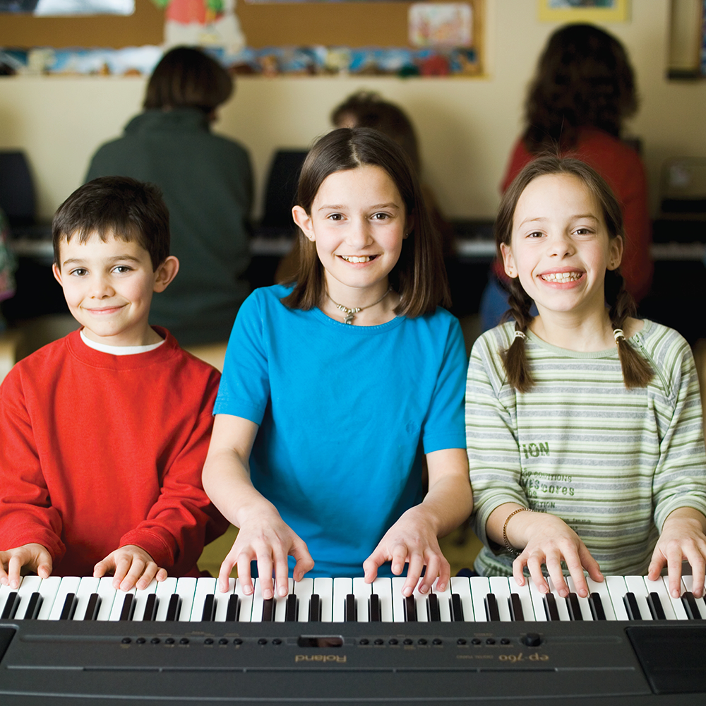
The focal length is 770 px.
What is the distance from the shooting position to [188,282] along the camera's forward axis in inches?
107

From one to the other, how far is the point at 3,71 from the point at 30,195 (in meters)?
0.60

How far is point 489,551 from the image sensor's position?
141 centimetres

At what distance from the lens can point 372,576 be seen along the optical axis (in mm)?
1037

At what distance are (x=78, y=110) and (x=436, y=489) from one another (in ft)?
10.4

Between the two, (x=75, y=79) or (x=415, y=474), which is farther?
(x=75, y=79)

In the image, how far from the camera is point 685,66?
11.9 feet

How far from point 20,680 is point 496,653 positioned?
1.81ft

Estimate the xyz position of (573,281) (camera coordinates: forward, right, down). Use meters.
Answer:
(1.30, 0.37, -0.12)

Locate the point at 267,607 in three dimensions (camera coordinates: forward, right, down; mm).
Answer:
(999, -110, 329)

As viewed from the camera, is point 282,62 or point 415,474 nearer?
point 415,474

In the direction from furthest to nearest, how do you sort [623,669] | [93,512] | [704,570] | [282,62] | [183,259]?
[282,62]
[183,259]
[93,512]
[704,570]
[623,669]

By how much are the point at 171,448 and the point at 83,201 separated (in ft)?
1.48

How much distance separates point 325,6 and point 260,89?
0.49m

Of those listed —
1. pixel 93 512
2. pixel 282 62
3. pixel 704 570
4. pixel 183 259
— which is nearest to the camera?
pixel 704 570

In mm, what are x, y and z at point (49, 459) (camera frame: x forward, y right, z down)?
(1307, -512, 179)

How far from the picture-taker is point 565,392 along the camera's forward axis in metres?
1.34

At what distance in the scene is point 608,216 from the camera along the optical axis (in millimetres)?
1358

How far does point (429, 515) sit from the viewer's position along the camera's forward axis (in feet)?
3.90

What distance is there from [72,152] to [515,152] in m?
2.17

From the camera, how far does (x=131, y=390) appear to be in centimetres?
135

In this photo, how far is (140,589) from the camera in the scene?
104 cm

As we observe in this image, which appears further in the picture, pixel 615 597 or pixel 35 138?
pixel 35 138
